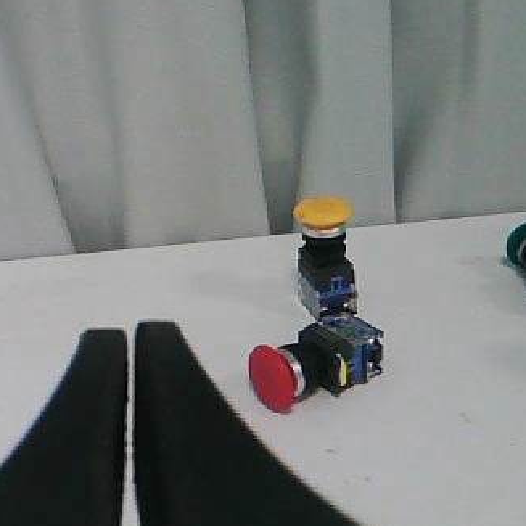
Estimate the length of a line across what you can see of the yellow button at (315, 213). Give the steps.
True size ~ 3.8 cm
Edges: (293, 213), (353, 213)
Apparent size = 353 - 293 = 60 px
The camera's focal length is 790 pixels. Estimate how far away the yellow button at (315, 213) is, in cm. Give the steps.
Depth = focal length * true size / apparent size = 790 * 3.8 / 60 = 50.0 cm
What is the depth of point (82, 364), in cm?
10.2
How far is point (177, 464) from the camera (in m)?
0.08
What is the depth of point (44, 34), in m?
0.64
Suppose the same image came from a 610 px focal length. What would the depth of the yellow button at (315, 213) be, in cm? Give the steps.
Depth = focal length * true size / apparent size = 610 * 3.8 / 60 = 38.6 cm
